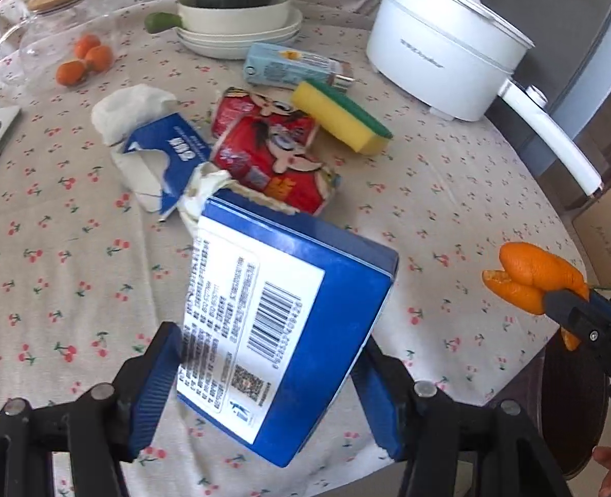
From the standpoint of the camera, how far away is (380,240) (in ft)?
0.802

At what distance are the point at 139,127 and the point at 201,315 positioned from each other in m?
0.216

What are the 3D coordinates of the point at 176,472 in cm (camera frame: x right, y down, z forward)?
(-7.3, 13.7, 14.4)

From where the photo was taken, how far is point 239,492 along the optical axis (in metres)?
0.146

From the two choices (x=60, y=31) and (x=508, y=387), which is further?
(x=60, y=31)

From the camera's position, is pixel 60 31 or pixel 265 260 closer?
pixel 265 260

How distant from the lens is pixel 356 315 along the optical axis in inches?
3.03

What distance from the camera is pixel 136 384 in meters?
0.071

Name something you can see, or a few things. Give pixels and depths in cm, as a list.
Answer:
- blue carton [286, 332]: 8.4 cm
- worktop [34, 285]: 17.1 cm

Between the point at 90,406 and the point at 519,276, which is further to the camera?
the point at 519,276

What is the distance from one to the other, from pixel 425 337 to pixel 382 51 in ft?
1.228

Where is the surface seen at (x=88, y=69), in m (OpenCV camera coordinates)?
(-0.257, -0.224, 0.273)

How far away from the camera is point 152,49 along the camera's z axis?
32.6cm

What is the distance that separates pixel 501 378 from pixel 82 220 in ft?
1.210

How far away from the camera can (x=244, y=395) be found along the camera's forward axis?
0.097m

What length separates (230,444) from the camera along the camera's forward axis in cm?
16.4

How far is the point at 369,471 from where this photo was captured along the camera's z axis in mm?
209

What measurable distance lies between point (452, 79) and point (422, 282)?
0.283 m
